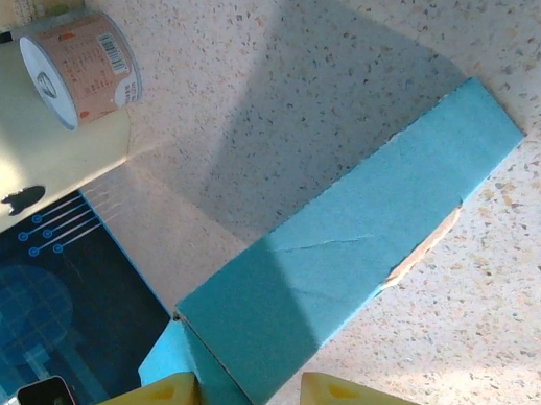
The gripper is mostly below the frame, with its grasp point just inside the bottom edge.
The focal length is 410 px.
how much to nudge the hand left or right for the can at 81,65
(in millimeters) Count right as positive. -125
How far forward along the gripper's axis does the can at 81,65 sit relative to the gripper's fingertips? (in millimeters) 259
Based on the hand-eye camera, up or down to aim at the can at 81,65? up
